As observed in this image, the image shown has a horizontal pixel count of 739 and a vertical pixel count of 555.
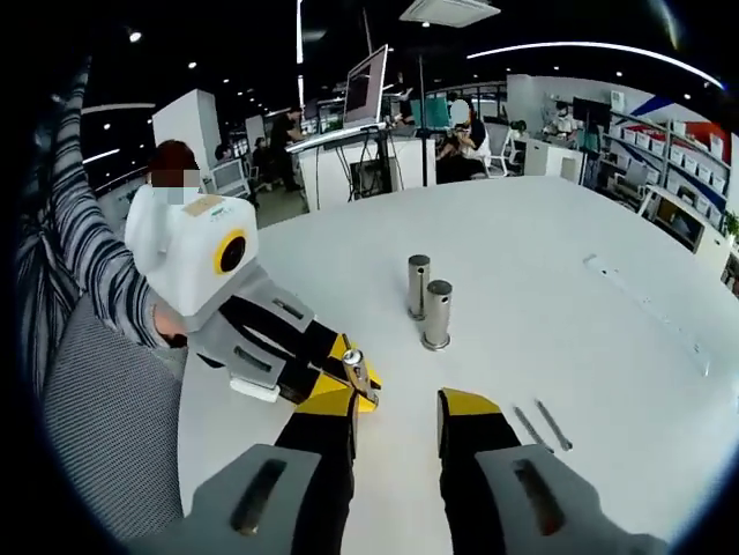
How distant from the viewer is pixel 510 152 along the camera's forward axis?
289.6 cm

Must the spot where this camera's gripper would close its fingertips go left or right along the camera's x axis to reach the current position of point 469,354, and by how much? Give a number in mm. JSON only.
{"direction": "right", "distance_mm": 73}

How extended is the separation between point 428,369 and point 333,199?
207.4 centimetres

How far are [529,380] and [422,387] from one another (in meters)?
0.096

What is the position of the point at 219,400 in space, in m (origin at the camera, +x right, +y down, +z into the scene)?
(-0.163, 0.117, 0.181)

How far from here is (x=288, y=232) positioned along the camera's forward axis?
47.3 centimetres

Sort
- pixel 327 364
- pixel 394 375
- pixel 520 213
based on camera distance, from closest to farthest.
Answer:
pixel 327 364 < pixel 394 375 < pixel 520 213

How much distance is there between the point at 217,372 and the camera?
0.207 metres

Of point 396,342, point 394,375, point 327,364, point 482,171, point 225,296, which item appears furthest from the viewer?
point 482,171

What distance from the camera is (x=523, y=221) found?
0.421 meters

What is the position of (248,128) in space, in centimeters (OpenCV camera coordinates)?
(-257.9, -292.1, 343.4)

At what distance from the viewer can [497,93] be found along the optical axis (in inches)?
143.97

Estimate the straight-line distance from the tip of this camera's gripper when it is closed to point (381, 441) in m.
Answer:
0.062

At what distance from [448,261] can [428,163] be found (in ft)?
6.617

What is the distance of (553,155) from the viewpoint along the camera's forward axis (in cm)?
239.0

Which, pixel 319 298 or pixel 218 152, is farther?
pixel 218 152

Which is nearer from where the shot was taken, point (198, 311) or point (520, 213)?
point (198, 311)

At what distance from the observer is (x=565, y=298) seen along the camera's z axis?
9.54 inches

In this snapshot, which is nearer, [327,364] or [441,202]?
[327,364]

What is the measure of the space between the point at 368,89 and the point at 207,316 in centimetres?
72.6

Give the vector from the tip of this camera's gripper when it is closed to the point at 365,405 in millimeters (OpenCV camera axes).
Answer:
(-17, 22, 28)

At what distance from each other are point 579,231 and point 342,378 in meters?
0.512

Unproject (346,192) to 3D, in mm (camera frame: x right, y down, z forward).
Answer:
(-327, -785, 2016)

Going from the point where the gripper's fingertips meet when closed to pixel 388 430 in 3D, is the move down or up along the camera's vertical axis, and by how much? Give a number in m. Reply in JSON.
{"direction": "down", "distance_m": 0.049}

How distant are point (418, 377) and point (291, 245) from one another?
13.17 inches

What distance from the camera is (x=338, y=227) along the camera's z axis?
45.8 centimetres

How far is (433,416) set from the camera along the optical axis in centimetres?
16.5
